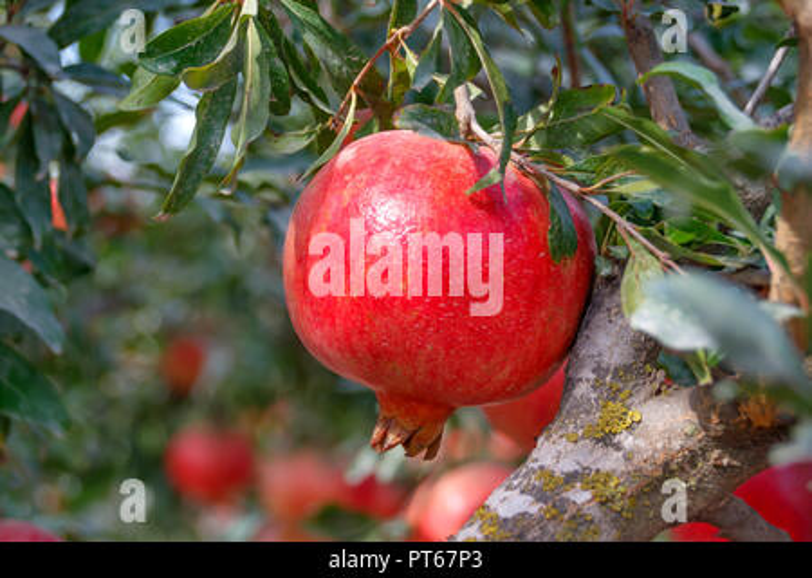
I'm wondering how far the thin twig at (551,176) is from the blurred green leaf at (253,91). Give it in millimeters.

97 millimeters

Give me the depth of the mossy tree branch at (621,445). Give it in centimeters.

40.2 centimeters

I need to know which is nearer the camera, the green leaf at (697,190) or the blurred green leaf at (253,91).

the green leaf

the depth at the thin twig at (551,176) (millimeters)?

418 millimeters

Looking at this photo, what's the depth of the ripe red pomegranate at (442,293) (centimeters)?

40.1 centimeters

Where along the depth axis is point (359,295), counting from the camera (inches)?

15.9 inches

